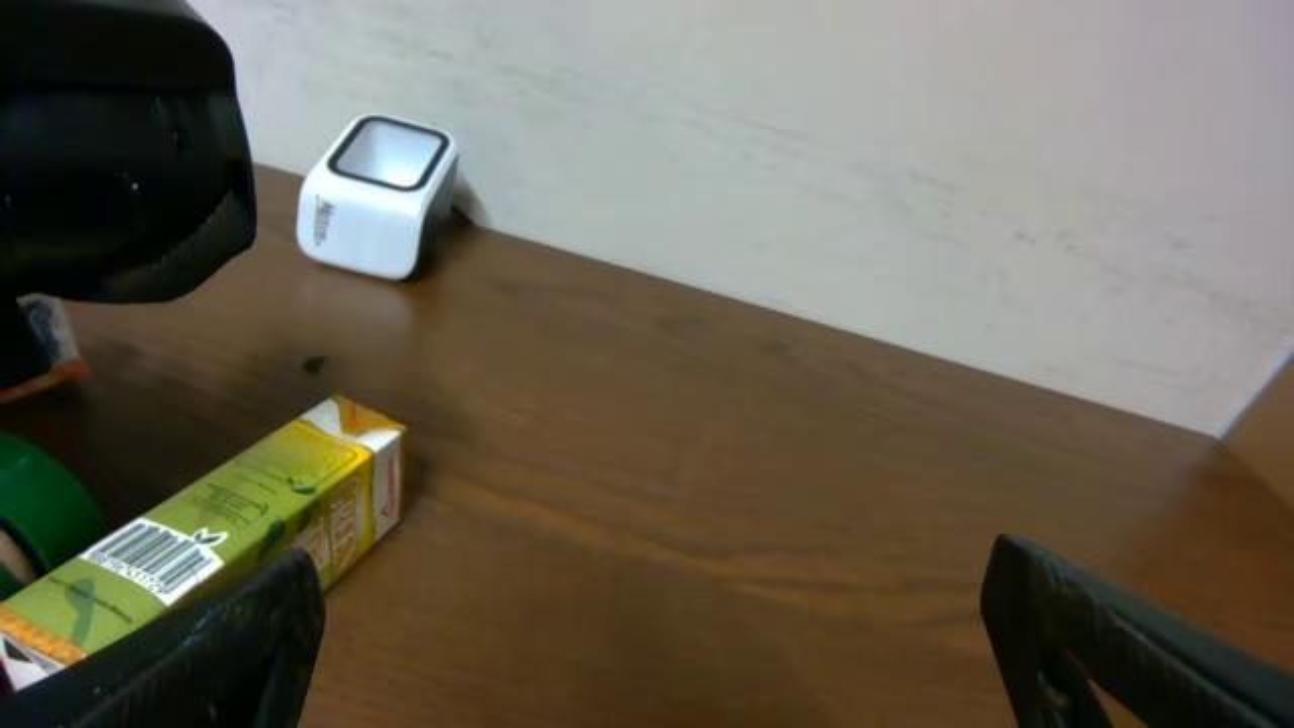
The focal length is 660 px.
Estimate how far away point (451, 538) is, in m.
0.303
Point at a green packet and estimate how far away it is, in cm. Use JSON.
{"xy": [304, 494], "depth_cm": 23.1}
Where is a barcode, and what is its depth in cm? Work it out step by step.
Pixel: (150, 555)
Edge pixels: (138, 584), (169, 529)
Size in the image = √((169 - 138)² + (584 - 529)²) = 63 px
Actual size ≈ 1.8 cm
Depth = focal length · actual size / size in the image = 660 · 1.8 / 63 = 18.9 cm
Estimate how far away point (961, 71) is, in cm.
51.9
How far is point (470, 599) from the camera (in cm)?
27.8
